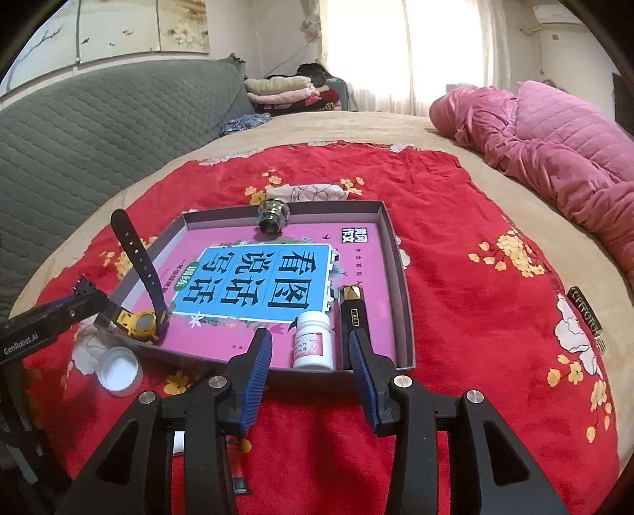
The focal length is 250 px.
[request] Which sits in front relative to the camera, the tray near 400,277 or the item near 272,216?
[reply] The tray
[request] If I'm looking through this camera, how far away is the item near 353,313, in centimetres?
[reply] Roughly 18.1 centimeters
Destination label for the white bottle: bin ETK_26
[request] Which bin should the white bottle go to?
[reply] The white bottle should go to bin ETK_26.
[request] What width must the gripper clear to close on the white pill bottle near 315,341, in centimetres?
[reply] Roughly 2.8 centimeters
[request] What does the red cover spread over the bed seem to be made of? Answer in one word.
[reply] Fabric
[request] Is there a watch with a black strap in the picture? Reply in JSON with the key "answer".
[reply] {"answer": "yes"}
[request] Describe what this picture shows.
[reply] A two-fingered black gripper reaches toward a shallow purple box lid holding a few small items, including a watch and a white bottle, on a bed with a red floral cover.
